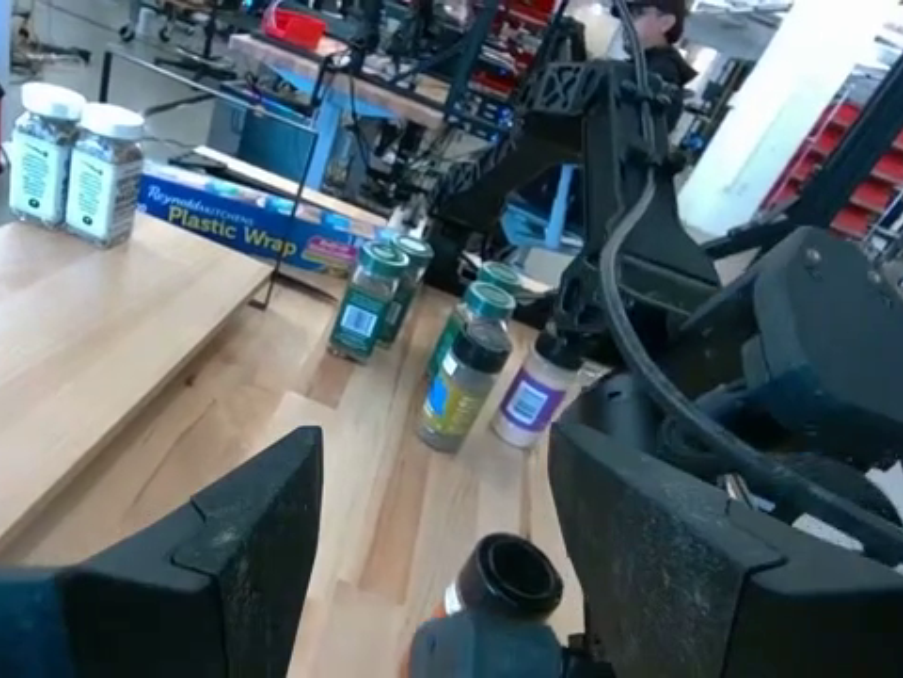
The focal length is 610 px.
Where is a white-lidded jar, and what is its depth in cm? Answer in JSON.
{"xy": [42, 132], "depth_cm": 46.5}
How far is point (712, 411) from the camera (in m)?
0.20
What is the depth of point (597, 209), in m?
0.33
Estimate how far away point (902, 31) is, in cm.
350.3
